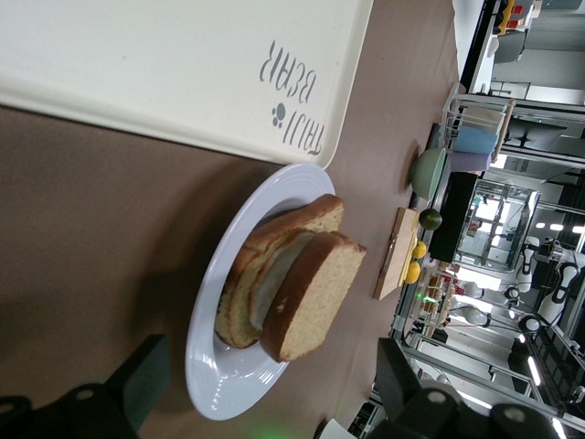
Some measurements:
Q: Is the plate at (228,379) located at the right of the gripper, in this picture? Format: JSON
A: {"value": false}
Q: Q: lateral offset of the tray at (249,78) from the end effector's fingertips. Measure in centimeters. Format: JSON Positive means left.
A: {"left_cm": 2.1}
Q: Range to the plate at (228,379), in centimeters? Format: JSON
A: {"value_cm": 28.2}
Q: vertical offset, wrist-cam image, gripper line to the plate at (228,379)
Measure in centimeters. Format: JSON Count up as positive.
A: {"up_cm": -7.2}
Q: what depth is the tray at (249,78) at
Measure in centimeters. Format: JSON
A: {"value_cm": 23.9}
